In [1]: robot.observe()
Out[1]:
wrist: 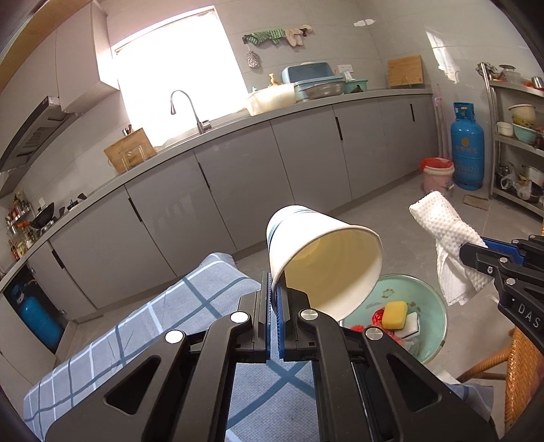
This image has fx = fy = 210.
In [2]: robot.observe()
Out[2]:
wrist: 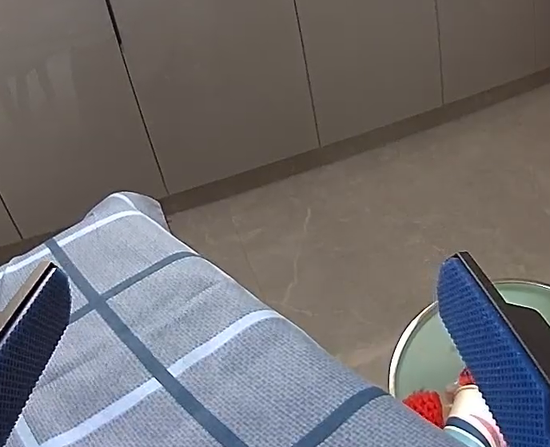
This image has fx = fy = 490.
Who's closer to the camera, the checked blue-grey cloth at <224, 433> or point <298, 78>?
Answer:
checked blue-grey cloth at <224, 433>
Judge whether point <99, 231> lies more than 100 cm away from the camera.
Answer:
no
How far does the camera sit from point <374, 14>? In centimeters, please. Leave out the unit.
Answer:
115.9
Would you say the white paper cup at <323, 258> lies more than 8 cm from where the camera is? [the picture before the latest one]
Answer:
yes
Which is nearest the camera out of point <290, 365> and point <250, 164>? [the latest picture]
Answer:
point <290, 365>
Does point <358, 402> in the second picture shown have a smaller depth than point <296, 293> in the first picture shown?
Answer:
no
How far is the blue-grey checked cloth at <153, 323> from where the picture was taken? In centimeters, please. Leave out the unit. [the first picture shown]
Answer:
33.2
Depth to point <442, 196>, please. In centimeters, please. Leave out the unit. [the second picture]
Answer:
119.2
